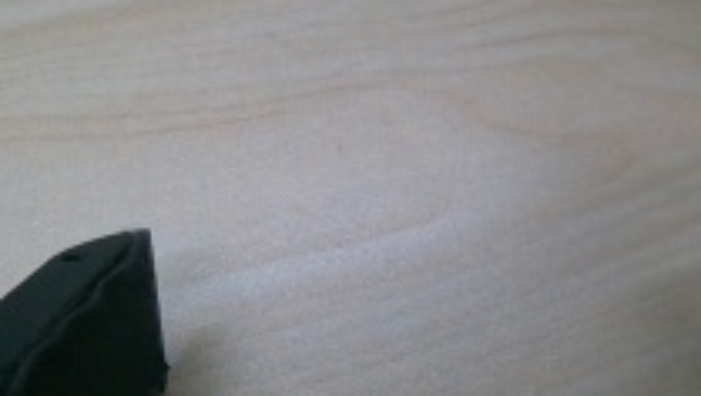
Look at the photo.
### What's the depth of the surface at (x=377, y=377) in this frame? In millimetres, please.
101 mm

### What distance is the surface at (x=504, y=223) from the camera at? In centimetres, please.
11.2 cm

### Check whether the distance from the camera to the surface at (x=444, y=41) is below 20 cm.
Yep

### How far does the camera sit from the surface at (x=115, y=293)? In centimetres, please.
8.0 cm

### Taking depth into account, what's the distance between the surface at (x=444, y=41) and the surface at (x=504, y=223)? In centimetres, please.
3.8 cm

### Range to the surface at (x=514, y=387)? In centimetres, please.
9.9 cm

